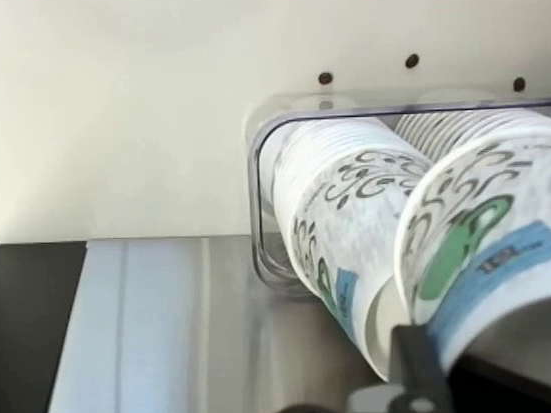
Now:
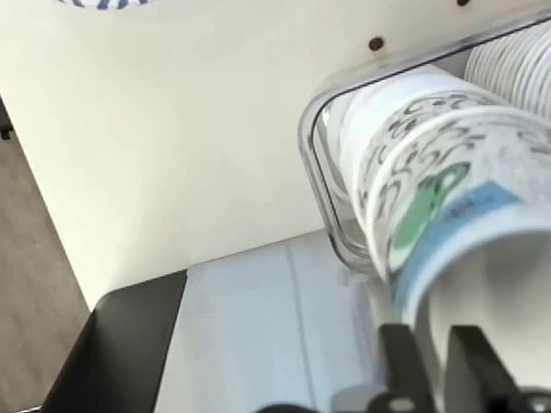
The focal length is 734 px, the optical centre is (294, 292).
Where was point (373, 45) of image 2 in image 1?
[322, 79]
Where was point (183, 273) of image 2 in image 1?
[82, 245]
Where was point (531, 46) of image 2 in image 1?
[468, 128]
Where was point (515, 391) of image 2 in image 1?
on the gripper
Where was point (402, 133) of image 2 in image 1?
[370, 181]
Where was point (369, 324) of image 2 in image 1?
[272, 340]
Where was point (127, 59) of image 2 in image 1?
[82, 18]
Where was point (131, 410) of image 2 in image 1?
[26, 375]
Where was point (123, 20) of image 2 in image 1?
out of view
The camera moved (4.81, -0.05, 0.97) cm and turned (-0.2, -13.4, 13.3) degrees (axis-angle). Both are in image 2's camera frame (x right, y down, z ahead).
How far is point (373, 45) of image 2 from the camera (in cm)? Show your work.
Match in image 1: (322, 79)
Lens distortion: small
With the camera's turn undone = (322, 79) rotated by (0.2, 13.4, -13.3) degrees = (445, 49)
Shift in x = 445 - 373 = 72 px
Pixels from centre = 445 - 294 = 151 px
Depth = (focal length × move right - pixels from centre × move ahead) / shift = (734 × 4.81 - 151 × 0.97) / 72 = (3530.54 - 146.47) / 72 = 3384.07 / 72 = 47.0 cm
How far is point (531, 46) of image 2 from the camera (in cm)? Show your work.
Match in image 1: (468, 128)
Lens distortion: small
With the camera's turn undone = (468, 128) rotated by (0.2, 13.4, -13.3) degrees = (614, 52)
Shift in x = 614 - 531 = 83 px
Pixels from centre = 614 - 294 = 320 px
Depth = (focal length × move right - pixels from centre × move ahead) / shift = (734 × 4.81 - 320 × 0.97) / 83 = (3530.54 - 310.4) / 83 = 3220.14 / 83 = 38.8 cm
